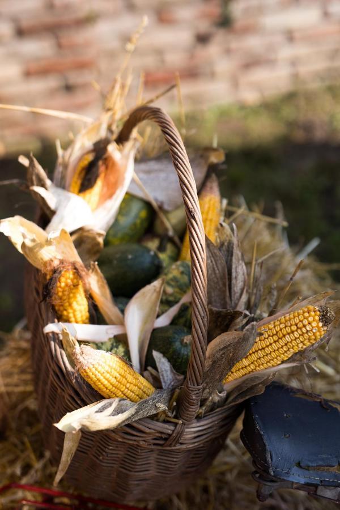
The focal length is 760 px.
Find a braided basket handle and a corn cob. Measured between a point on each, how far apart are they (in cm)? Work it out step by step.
Braided basket handle: pixel (195, 253), depth ≈ 85.6 cm
Corn cob: pixel (283, 340), depth ≈ 89.5 cm
Gap in the image plane ≈ 14.6 cm
Depth gap = 89.5 - 85.6 = 3.9 cm
Straight-line distance = √(gap in the image plane² + depth gap²) = √(14.6² + 3.9²) = 15.1 cm
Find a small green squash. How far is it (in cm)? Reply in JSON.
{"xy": [128, 267], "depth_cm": 108.6}
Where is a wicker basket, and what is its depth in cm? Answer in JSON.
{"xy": [139, 441], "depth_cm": 90.0}
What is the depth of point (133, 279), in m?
1.093
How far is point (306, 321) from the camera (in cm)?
88.0
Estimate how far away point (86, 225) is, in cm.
106.6
